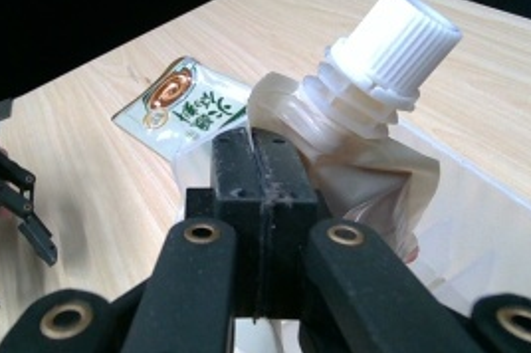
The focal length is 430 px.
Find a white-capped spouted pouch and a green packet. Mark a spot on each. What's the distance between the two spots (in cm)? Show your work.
White-capped spouted pouch: pixel (355, 121), depth: about 10.1 cm
Green packet: pixel (187, 106), depth: about 44.9 cm
Difference in the image plane: about 5.9 cm
Depth difference = 44.9 - 10.1 = 34.8 cm
Distance = sqrt(difference in the image plane^2 + depth difference^2) = sqrt(5.9^2 + 34.8^2) = 35.3 cm
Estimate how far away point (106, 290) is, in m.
0.323
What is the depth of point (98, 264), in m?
0.344
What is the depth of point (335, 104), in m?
0.100
